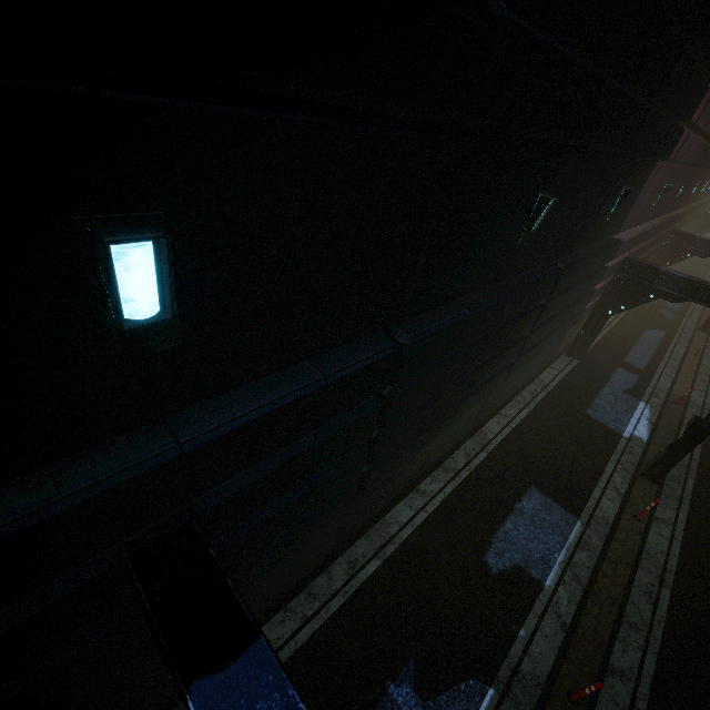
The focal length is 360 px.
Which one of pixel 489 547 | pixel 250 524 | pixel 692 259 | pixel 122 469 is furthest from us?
pixel 692 259

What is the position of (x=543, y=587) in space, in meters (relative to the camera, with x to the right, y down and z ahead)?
(4.33, 5.35, 8.17)

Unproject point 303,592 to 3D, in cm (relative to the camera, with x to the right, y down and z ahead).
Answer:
(-106, 490, 731)

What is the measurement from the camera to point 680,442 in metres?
10.4

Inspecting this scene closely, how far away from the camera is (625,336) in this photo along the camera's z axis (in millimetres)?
19891

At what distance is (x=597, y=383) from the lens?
1555cm

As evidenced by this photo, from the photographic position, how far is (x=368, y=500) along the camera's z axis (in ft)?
25.8

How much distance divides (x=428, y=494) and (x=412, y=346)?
6.40m

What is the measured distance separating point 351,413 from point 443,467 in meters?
6.86

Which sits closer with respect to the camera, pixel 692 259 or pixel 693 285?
pixel 693 285

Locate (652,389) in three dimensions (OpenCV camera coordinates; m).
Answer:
(13.29, 1.56, 15.84)

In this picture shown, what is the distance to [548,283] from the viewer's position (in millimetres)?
8023

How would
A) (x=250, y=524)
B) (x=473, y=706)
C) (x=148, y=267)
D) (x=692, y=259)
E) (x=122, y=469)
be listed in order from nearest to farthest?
(x=148, y=267) < (x=122, y=469) < (x=250, y=524) < (x=473, y=706) < (x=692, y=259)

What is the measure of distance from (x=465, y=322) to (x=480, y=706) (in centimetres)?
684

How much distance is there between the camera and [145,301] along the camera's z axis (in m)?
2.11

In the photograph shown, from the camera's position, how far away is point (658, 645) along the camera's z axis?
7586mm

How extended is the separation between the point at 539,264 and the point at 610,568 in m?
7.69

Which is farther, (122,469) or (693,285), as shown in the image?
(693,285)

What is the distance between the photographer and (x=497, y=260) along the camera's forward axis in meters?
5.81

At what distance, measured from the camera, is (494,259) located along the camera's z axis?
570 centimetres

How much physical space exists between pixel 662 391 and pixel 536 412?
751 cm

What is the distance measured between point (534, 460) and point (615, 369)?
352 inches

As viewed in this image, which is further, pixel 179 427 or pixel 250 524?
pixel 250 524
